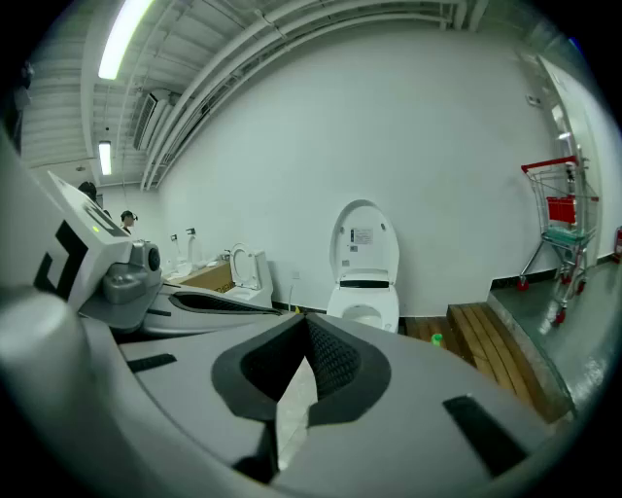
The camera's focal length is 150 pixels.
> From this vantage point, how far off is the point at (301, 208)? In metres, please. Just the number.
1.182
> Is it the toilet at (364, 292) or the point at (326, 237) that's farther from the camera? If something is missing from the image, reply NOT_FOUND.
point at (326, 237)
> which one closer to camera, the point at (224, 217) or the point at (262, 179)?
point at (262, 179)
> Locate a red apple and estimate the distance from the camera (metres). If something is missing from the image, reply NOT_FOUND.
NOT_FOUND
